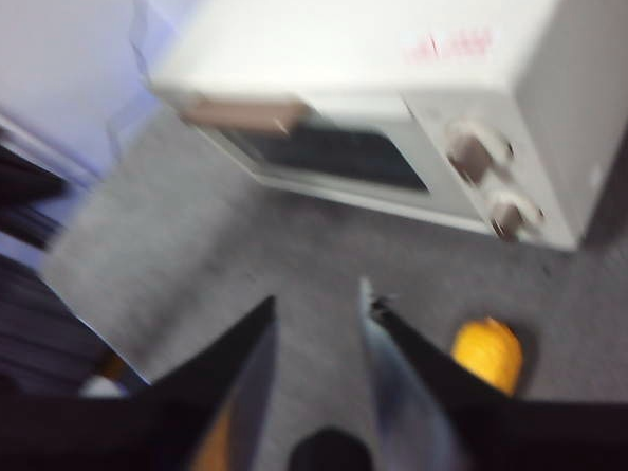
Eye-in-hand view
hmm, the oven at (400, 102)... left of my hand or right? Right.
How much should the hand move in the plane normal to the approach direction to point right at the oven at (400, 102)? Right by 4.3 cm and up by 3.5 cm.
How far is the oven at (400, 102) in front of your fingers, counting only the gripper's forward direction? 15.5 cm.
